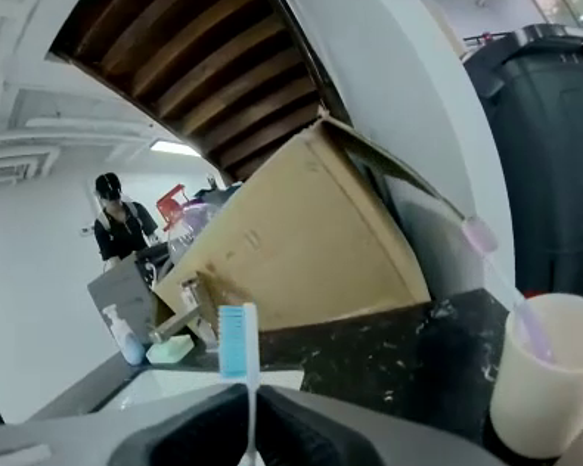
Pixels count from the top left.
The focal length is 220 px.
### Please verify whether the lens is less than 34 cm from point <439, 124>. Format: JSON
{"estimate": false}

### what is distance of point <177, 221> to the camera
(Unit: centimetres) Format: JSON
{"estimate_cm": 62.4}

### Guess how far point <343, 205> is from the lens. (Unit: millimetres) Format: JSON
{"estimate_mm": 303}

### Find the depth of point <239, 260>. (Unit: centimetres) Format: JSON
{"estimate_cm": 37.9}

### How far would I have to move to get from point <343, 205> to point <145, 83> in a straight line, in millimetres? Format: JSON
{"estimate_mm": 1832}

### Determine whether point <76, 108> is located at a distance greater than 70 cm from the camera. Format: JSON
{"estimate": true}

